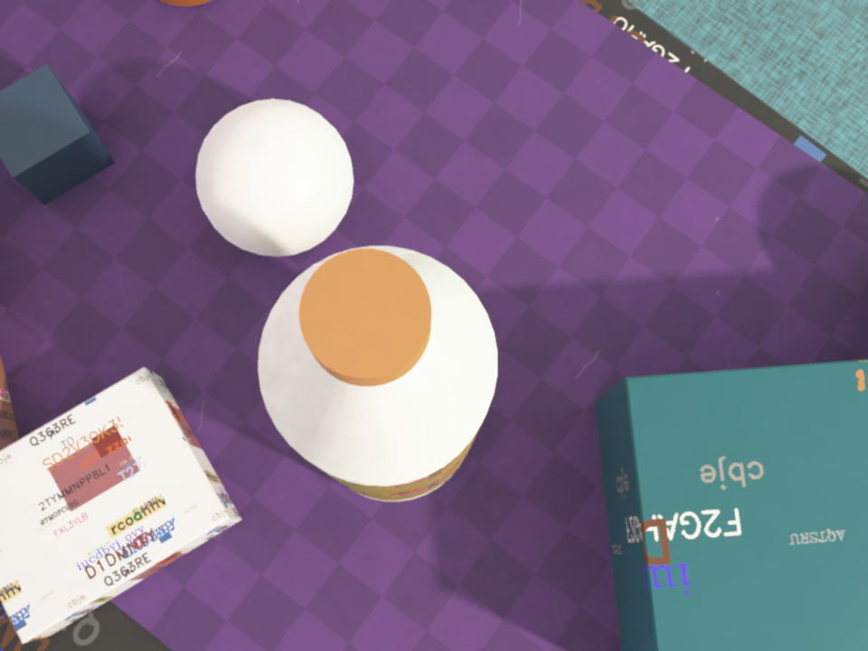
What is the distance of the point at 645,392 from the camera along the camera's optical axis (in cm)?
37.7

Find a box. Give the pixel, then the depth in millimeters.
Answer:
(101,504), 407 millimeters

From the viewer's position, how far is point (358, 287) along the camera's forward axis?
0.773 ft

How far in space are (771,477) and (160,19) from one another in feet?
1.095

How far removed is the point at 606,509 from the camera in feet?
1.432

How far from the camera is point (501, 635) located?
1.401ft

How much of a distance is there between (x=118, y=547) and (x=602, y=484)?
19.8 cm

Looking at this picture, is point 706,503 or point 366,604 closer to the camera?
point 706,503

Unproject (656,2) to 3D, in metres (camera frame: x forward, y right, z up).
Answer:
(1.206, 0.258, 0.375)

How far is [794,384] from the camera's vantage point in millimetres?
378

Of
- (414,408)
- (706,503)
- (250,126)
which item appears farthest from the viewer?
(250,126)

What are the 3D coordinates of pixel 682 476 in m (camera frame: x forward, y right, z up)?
(0.371, 0.089, -0.054)

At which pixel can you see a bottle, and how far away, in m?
(377, 345), 0.233 m

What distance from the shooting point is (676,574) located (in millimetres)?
364

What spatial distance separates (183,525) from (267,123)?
0.160 m

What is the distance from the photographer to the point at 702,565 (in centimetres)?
36.5

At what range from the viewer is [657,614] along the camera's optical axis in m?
0.362

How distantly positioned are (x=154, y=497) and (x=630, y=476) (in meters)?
0.184

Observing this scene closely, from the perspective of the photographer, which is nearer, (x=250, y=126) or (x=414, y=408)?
(x=414, y=408)
